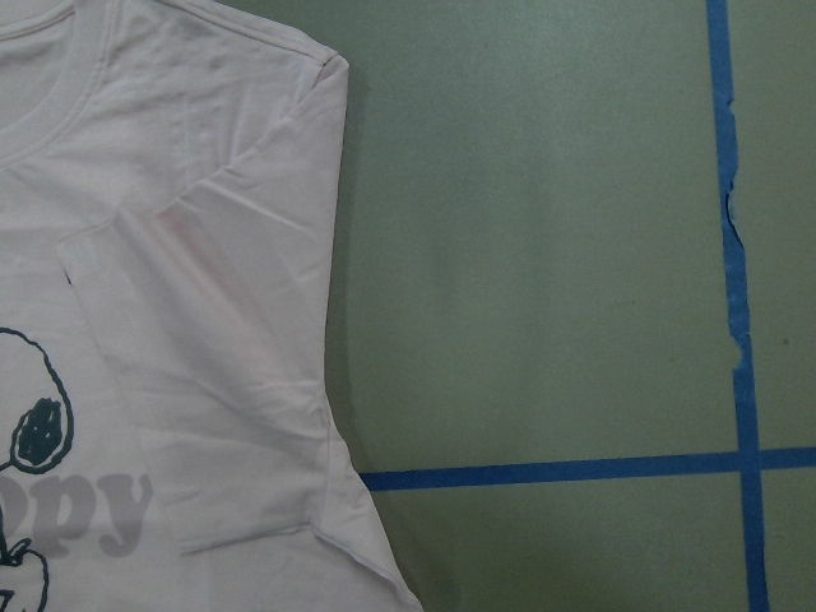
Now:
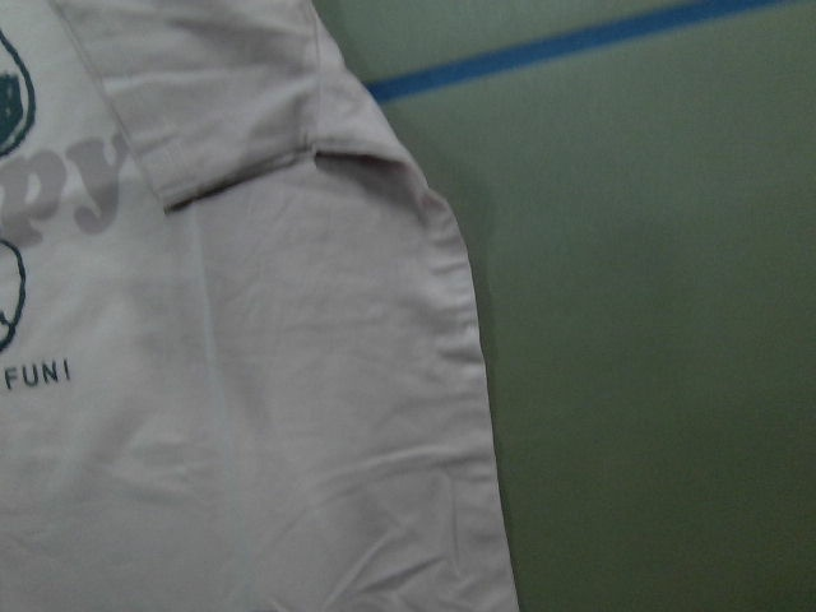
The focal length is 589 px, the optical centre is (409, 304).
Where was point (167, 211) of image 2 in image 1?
[183, 554]
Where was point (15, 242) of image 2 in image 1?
[43, 553]
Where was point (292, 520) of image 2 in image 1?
out of view
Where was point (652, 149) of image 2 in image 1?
[588, 579]
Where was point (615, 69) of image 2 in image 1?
[569, 509]
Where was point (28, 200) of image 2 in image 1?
[60, 520]
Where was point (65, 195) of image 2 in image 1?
[94, 524]
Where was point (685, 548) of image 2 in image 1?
out of view
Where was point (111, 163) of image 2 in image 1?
[137, 501]
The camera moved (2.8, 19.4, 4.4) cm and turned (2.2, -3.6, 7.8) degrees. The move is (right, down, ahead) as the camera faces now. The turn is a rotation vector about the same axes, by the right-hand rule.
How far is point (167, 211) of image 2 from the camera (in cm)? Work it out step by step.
Same point in image 1: (183, 554)
Lens distortion: small
Corrected for the turn = (183, 554) rotated by (-2.2, 3.6, -7.8) degrees = (258, 602)
Shift in y = 602 − 211 = 391 px
Pixels from centre = 602 − 304 = 298 px
Depth = (focal length × move down − pixels from centre × move ahead) / shift = (589 × 19.4 − 298 × 4.4) / 391 = (11426.6 − 1311.2) / 391 = 10115.4 / 391 = 25.9 cm
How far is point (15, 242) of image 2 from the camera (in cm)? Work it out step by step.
Same point in image 1: (43, 553)
Lens distortion: small
Corrected for the turn = (43, 553) rotated by (-2.2, 3.6, -7.8) degrees = (124, 615)
Shift in y = 615 − 242 = 373 px
Pixels from centre = 615 − 304 = 311 px
Depth = (focal length × move down − pixels from centre × move ahead) / shift = (589 × 19.4 − 311 × 4.4) / 373 = (11426.6 − 1368.4) / 373 = 10058.2 / 373 = 27.0 cm
